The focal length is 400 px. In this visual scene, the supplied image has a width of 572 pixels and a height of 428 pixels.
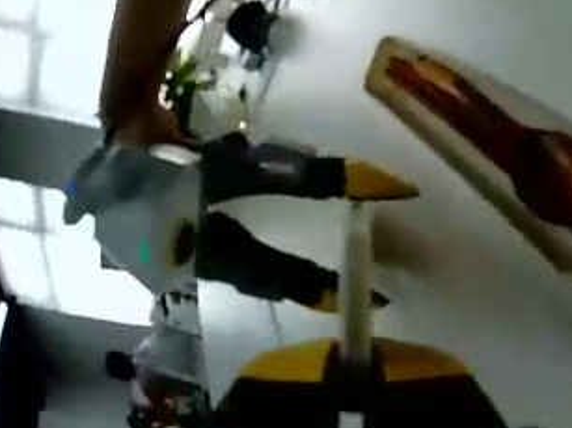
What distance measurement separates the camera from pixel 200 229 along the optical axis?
22.9cm

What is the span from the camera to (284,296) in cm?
25.3

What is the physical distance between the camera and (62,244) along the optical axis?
3199 mm

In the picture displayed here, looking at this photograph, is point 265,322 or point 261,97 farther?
point 261,97

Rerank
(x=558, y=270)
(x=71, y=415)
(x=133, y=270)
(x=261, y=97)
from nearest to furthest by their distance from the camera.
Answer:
1. (x=558, y=270)
2. (x=133, y=270)
3. (x=261, y=97)
4. (x=71, y=415)

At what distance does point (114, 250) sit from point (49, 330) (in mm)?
4838

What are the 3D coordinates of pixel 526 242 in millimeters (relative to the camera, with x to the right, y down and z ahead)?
(117, 17, 166)

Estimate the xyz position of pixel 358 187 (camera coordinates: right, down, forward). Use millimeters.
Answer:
(42, -15, 221)

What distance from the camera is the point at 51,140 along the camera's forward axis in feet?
8.205

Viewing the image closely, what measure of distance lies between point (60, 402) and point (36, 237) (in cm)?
250.5

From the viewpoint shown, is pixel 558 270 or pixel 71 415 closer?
pixel 558 270

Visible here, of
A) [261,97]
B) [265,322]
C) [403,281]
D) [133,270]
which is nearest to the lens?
[133,270]

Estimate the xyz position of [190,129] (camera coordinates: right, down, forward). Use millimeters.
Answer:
(-226, -191, 878)

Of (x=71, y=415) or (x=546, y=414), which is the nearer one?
(x=546, y=414)

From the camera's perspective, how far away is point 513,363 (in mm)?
163

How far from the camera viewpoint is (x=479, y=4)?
205 mm

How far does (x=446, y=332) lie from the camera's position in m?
0.215

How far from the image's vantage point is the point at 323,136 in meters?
0.429

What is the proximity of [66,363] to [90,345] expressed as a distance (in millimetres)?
702

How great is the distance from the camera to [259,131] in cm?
73.2

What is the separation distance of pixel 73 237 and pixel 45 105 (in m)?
1.283

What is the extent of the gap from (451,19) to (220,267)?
234 mm

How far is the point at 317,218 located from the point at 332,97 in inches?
5.35
